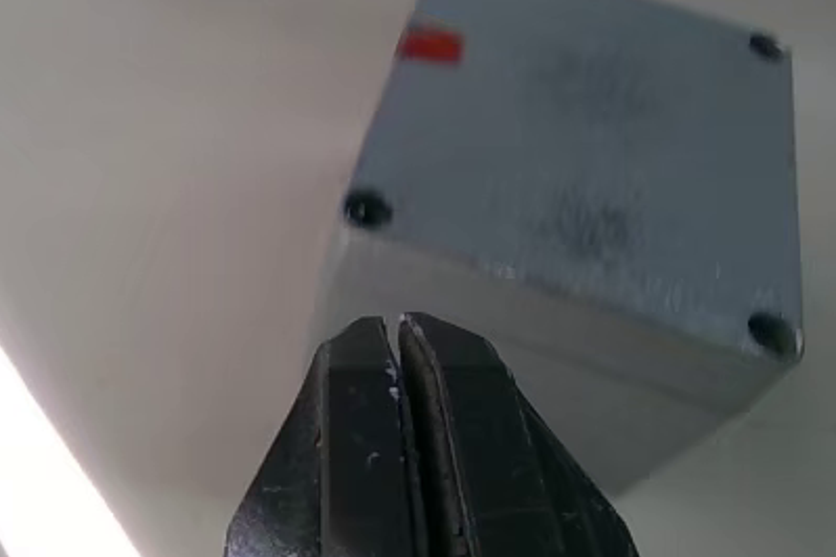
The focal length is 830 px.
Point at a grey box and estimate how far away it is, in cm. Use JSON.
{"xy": [573, 189], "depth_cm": 12.6}
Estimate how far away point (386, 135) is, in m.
0.128
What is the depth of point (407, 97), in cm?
13.3
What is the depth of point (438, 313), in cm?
12.5
